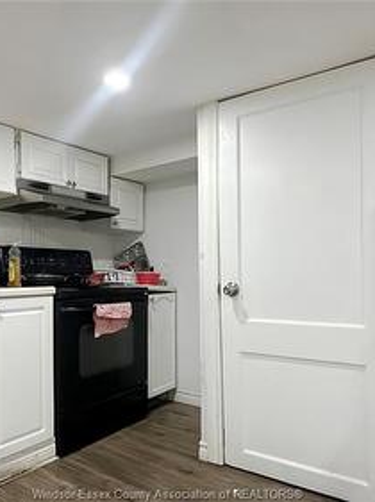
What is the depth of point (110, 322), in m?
2.549
